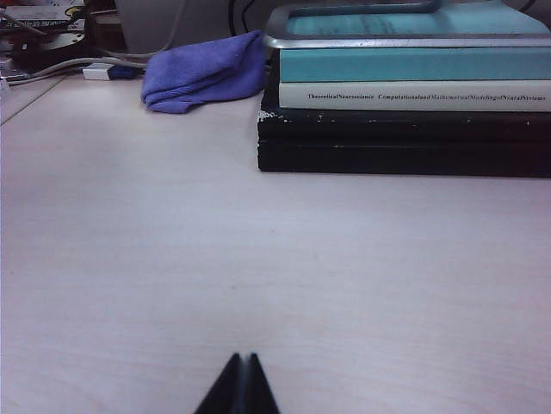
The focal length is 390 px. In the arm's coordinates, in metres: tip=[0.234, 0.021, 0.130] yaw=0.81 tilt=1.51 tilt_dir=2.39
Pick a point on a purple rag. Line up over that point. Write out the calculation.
Purple rag: at (222, 69)
Spot straight below the gripper: below the picture
Offset right in the picture ≈ -0.076 m
Offset up in the picture ≈ 0.435 m
Picture right, in the arm's axes = (cos(yaw), sin(yaw)) = (cos(0.81), sin(0.81)) = (0.689, 0.724)
Picture up, in the arm's axes = (-sin(yaw), cos(yaw)) = (-0.724, 0.689)
Move = offset right × picture right + offset up × picture up = -0.076 × (0.689, 0.724) + 0.435 × (-0.724, 0.689) = (-0.367, 0.245) m
New position = tip + move = (0.234, 0.021) + (-0.367, 0.245) = (-0.133, 0.266) m
Distance to move = √((-0.367)² + 0.245²) = 0.441 m
Already lined up (within 0.02 m)? 0.441 ≥ 0.02, so no
